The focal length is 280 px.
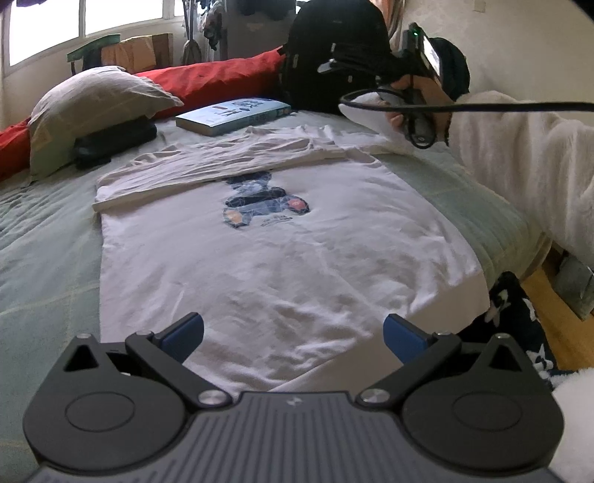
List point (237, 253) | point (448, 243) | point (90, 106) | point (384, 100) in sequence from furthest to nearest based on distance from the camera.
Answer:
1. point (90, 106)
2. point (384, 100)
3. point (448, 243)
4. point (237, 253)

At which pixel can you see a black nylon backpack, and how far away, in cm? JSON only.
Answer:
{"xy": [335, 55], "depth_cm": 32.3}

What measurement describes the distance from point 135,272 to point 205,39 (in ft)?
6.794

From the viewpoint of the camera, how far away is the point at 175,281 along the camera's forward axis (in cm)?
22.8

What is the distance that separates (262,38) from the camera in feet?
4.984

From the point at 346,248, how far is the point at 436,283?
0.098 m

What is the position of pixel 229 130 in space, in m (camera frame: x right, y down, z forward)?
(-0.147, -0.273, 0.575)

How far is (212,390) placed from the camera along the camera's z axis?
0.205 ft

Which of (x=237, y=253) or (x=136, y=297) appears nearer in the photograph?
(x=136, y=297)

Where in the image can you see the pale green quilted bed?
[45, 252]

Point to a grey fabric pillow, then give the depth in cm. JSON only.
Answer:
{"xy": [93, 107], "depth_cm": 48.3}

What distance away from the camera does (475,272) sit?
268mm

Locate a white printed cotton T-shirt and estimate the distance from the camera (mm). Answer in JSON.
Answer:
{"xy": [281, 238], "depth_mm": 280}

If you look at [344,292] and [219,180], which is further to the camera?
[219,180]

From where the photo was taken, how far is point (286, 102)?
76.5 centimetres

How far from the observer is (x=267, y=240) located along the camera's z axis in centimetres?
27.6

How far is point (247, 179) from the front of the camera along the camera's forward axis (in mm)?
371

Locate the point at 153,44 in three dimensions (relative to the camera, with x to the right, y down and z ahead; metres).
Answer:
(-0.923, -1.348, 1.256)

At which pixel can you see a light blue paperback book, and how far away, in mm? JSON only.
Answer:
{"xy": [234, 115], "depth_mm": 597}

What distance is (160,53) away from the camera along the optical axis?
1334mm

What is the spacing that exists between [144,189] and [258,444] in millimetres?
373

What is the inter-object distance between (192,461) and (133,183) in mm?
421
